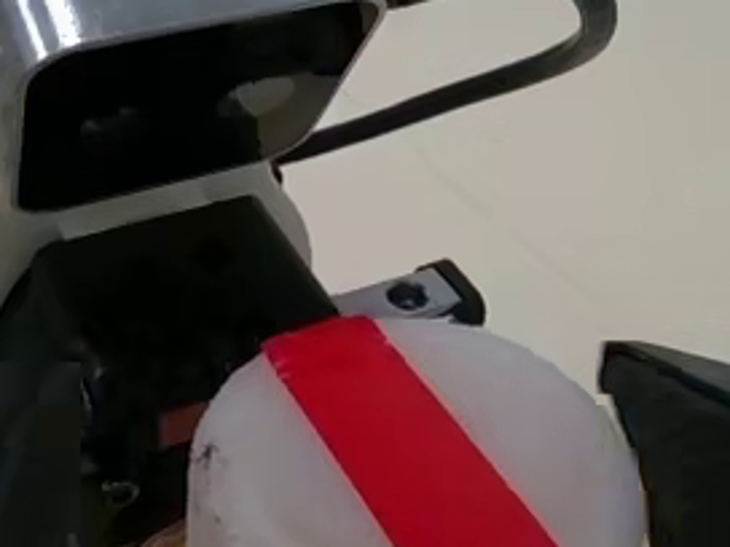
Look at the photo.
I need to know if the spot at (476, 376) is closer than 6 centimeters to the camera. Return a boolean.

false

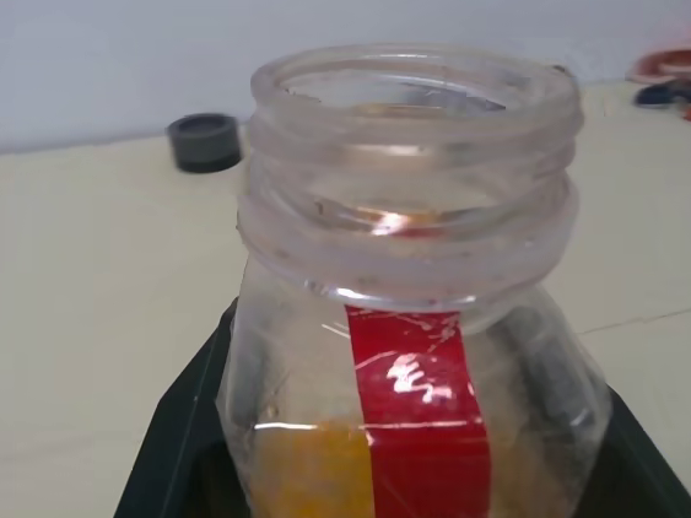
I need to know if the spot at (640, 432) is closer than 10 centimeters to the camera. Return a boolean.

true

